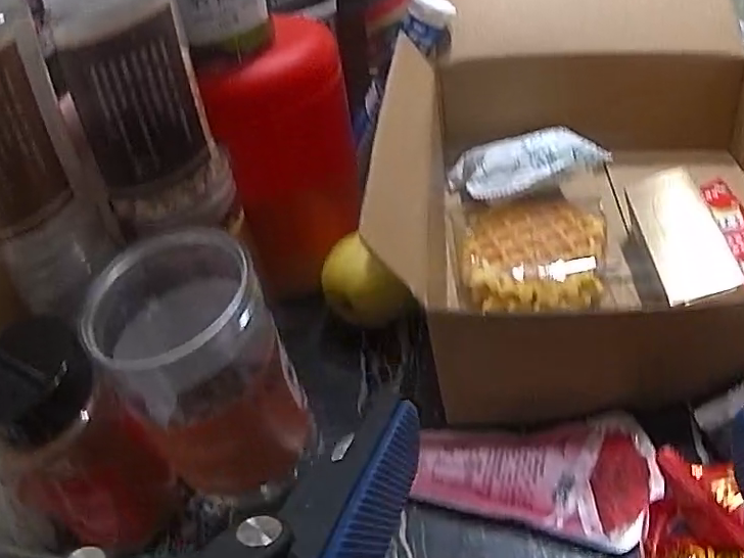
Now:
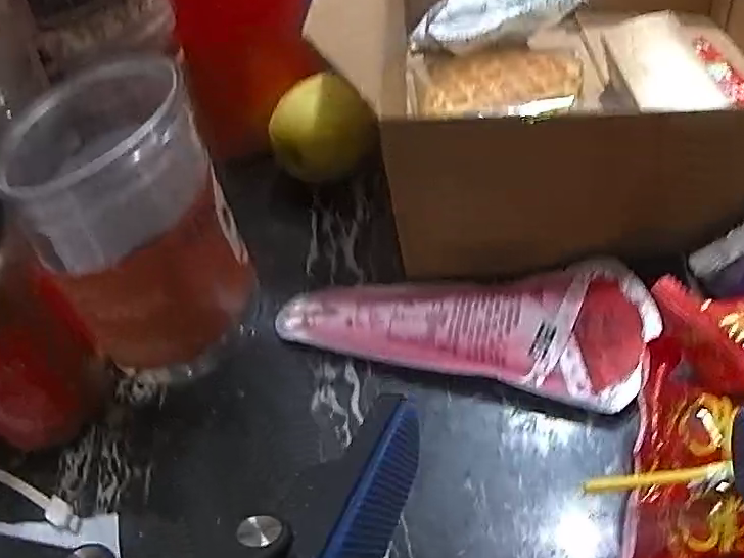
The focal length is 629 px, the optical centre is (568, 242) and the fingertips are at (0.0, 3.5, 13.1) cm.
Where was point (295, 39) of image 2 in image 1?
[343, 191]
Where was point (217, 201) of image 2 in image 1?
[283, 364]
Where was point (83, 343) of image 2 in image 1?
[160, 469]
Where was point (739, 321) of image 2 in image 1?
[727, 486]
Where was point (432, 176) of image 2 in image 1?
[472, 353]
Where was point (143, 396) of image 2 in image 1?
[213, 513]
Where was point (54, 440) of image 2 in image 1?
[132, 547]
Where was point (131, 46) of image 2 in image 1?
[199, 217]
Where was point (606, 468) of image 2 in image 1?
out of view
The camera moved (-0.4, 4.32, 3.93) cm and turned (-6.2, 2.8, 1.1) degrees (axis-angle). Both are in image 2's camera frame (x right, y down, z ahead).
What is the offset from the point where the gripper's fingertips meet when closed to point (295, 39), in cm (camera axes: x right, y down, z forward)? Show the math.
In image 1: (343, 191)
Lens distortion: too large to triangulate
Depth by eye ~ 29.8 cm
Right of the camera ~ -14.4 cm
Down from the camera ~ -10.8 cm
Offset = (right, down, depth) - fingertips = (-14.4, -10.8, 29.8) - (0.0, 3.5, 13.1) = (-14.4, -14.3, 16.7) cm
Between the fingers? no
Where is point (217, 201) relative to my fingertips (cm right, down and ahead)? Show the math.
In image 1: (283, 364)
Lens distortion: too large to triangulate
Depth by eye ~ 21.2 cm
Right of the camera ~ -13.4 cm
Down from the camera ~ -1.6 cm
Offset = (right, down, depth) - fingertips = (-13.4, -1.6, 21.2) - (0.0, 3.5, 13.1) = (-13.4, -5.1, 8.1) cm
Between the fingers? no
